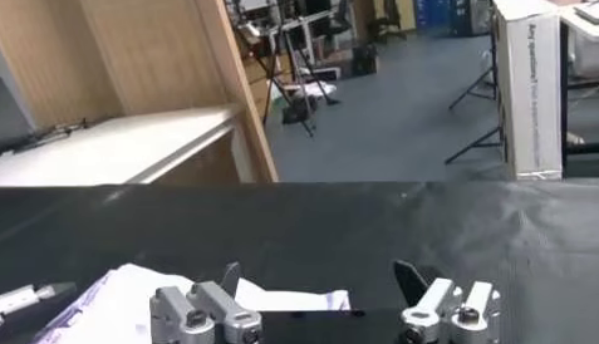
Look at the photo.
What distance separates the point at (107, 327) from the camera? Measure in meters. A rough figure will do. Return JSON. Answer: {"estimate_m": 0.4}
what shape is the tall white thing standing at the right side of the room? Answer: it's a tall, upright rectangle.
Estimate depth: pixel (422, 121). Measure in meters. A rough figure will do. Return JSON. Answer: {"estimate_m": 3.1}
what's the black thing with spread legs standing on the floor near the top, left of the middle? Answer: it looks like a tripod.
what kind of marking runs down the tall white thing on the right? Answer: text
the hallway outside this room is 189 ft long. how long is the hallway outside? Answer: 189 ft
